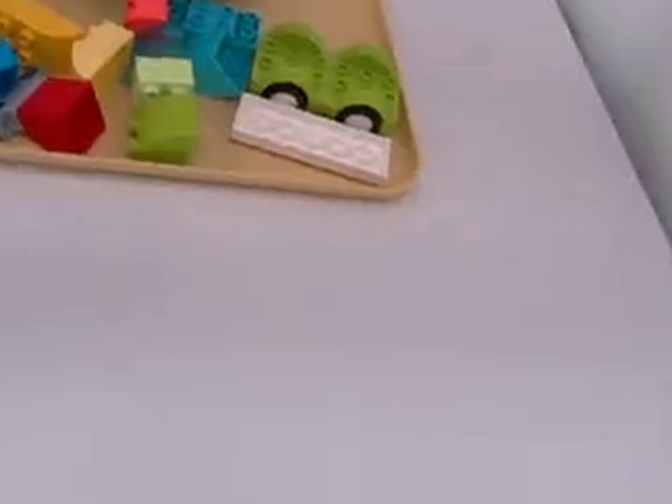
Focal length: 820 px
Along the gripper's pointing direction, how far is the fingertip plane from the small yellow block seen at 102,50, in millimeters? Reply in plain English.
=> The small yellow block seen at 102,50 lies ahead of the gripper tips, along the gripper axis, by 365mm.
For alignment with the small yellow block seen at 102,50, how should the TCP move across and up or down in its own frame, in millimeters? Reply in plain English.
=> Aligning the claw with the small yellow block seen at 102,50 in the gripper's frame takes 112mm to the left and 81mm down.
